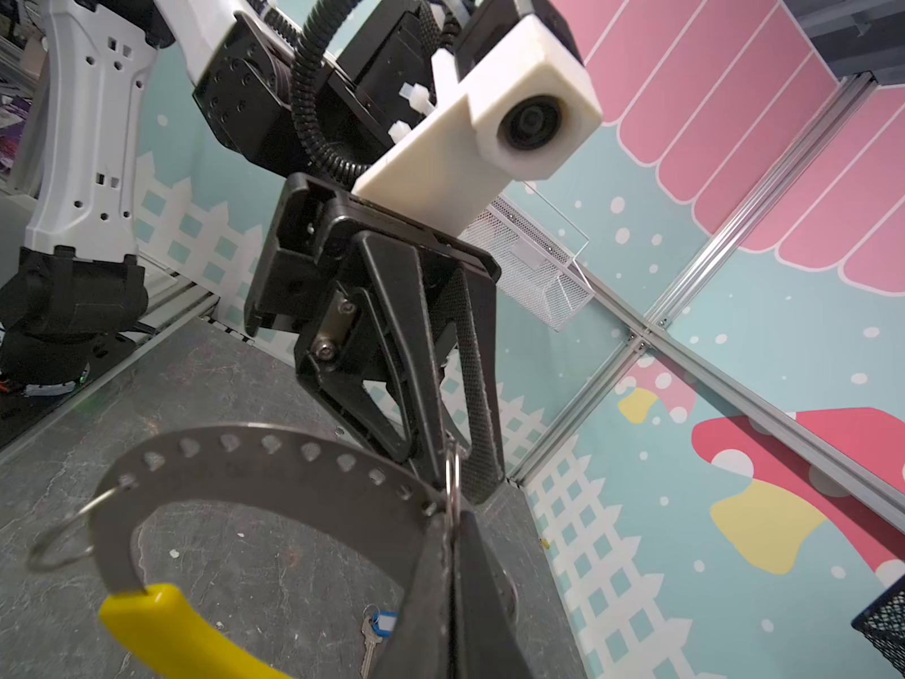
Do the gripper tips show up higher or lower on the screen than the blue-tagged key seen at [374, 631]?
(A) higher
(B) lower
(A)
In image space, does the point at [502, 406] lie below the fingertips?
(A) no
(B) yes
(A)
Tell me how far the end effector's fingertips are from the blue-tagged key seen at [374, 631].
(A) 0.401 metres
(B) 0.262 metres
(A)
